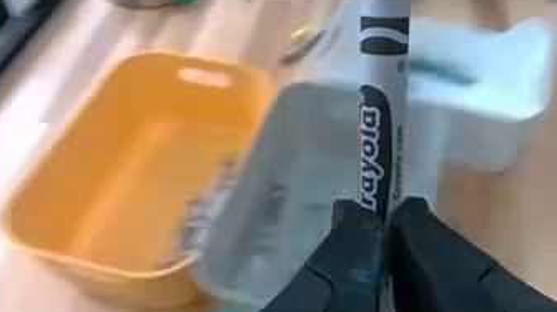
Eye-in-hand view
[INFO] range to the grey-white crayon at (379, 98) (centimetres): 10.1
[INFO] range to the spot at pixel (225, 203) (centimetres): 37.6
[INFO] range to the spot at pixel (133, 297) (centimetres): 39.1
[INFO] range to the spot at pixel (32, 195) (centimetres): 40.6
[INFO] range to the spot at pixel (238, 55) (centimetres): 60.1
